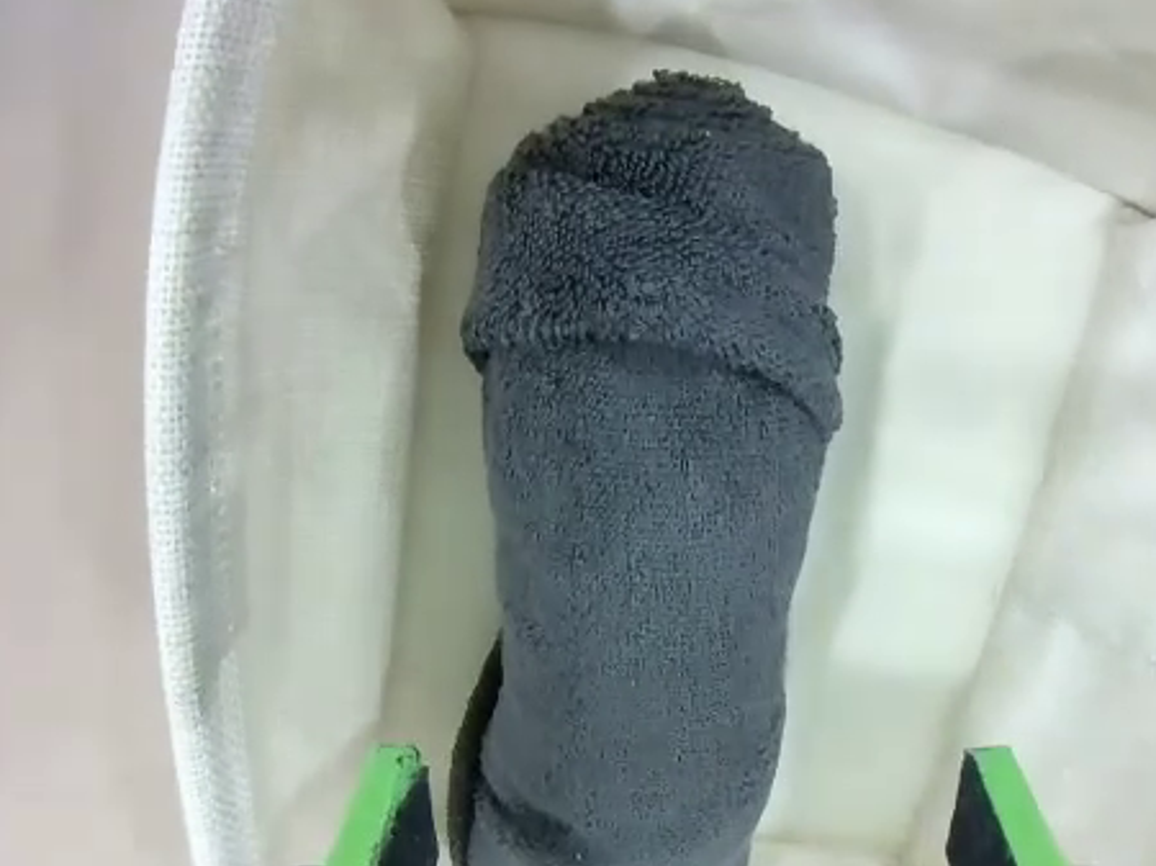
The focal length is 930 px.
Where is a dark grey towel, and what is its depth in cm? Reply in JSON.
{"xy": [646, 497], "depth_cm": 17.9}
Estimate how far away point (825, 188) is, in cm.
18.7
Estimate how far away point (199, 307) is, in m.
0.115
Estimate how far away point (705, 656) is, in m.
0.197
